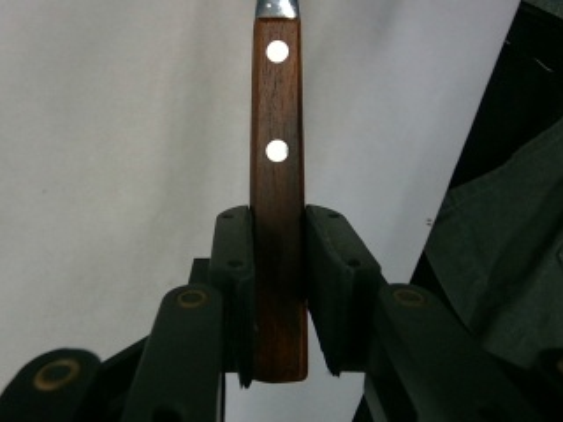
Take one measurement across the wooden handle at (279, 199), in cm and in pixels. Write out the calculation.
Real size ≈ 1.2 cm
Edges: (250, 200), (303, 199)
Apparent size = √((303 − 250)² + (200 − 199)²) = 53 px
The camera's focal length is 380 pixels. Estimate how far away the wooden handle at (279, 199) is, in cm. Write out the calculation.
Distance from the camera = focal length × real size ÷ apparent size = 380 × 1.2 ÷ 53 = 8.6 cm
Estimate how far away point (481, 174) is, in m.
0.214
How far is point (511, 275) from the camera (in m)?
0.213
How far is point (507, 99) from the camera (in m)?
0.216
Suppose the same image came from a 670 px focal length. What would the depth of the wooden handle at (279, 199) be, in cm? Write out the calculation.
Distance from the camera = focal length × real size ÷ apparent size = 670 × 1.2 ÷ 53 = 15.2 cm
